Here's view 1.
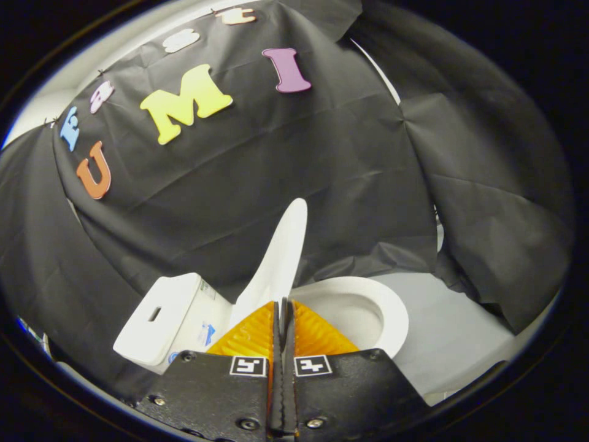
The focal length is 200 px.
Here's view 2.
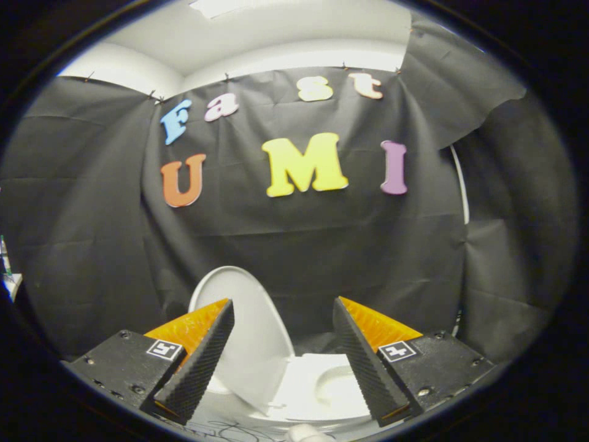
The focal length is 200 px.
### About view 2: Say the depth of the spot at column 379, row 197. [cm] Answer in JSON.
{"answer_cm": 90.6}

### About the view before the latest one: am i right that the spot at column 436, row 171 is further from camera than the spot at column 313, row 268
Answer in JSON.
{"answer": false}

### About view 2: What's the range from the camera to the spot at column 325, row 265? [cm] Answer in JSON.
{"answer_cm": 96.1}

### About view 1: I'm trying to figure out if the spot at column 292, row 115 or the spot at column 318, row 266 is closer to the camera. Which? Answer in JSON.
{"answer": "spot at column 292, row 115"}

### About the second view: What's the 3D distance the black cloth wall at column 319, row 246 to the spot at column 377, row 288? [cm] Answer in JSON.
{"answer_cm": 42.0}

